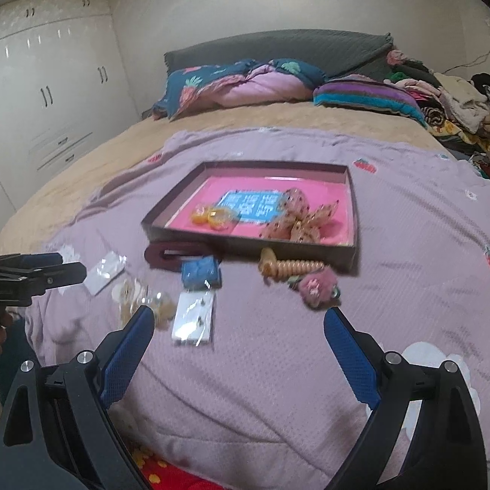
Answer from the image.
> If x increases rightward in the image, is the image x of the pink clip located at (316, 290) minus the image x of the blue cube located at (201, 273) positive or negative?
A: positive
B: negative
A
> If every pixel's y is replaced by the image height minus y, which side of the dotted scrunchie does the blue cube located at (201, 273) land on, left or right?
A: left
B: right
A
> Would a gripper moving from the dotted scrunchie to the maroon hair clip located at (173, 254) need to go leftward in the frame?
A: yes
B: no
A
